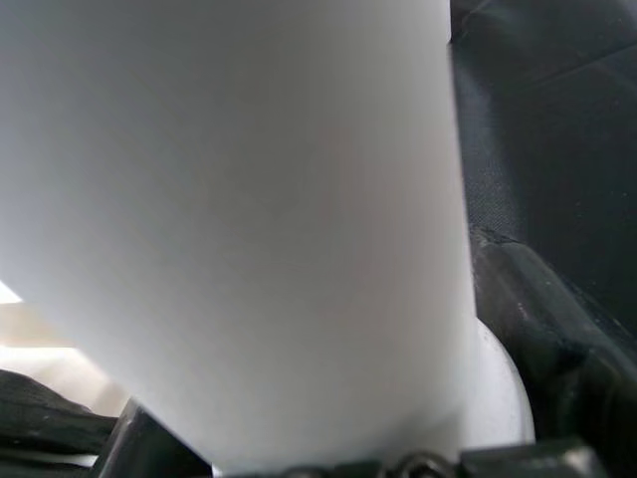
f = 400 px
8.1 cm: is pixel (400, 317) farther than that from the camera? No.
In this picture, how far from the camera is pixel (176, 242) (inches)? The range from the camera to pixel (176, 242) is 2.1 in.
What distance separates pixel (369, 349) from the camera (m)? The distance from the camera to pixel (369, 349) is 0.063 m.
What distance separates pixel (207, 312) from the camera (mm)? In camera coordinates, pixel (207, 312) has a depth of 56 mm.
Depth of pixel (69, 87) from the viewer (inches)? The distance from the camera to pixel (69, 87) is 1.8 in.
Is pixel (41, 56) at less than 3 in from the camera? Yes.
